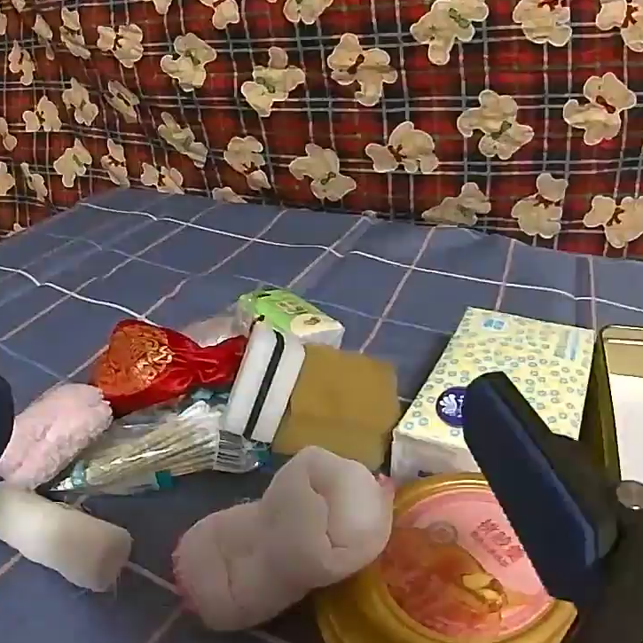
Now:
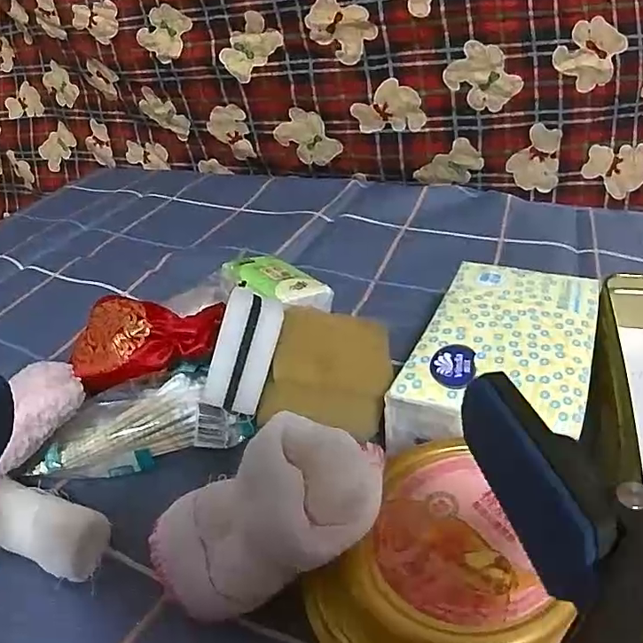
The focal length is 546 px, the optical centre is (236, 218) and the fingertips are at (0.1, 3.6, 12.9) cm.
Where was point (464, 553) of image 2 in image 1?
[461, 576]
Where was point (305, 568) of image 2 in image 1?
[320, 585]
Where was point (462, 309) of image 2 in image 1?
[466, 353]
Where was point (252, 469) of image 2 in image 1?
[277, 495]
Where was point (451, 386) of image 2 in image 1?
[454, 425]
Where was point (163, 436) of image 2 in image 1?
[183, 459]
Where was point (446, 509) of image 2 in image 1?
[446, 536]
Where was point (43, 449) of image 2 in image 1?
[70, 466]
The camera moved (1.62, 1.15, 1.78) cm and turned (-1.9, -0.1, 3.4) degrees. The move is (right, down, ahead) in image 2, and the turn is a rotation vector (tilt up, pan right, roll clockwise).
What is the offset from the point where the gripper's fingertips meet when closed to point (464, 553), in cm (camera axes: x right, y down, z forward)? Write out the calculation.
In image 1: (461, 576)
Lens distortion: too large to triangulate
Depth ~ 14.5 cm
Right of the camera ~ 7.6 cm
Down from the camera ~ 11.2 cm
Offset = (right, down, depth) - fingertips = (7.6, 11.2, 14.5) - (0.1, 3.6, 12.9) = (7.5, 7.6, 1.6) cm
Between the fingers? no
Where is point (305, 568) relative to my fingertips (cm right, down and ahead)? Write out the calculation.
In image 1: (320, 585)
Lens distortion: too large to triangulate
Depth ~ 14.4 cm
Right of the camera ~ 2.2 cm
Down from the camera ~ 11.0 cm
Offset = (right, down, depth) - fingertips = (2.2, 11.0, 14.4) - (0.1, 3.6, 12.9) = (2.1, 7.4, 1.5) cm
Between the fingers? no
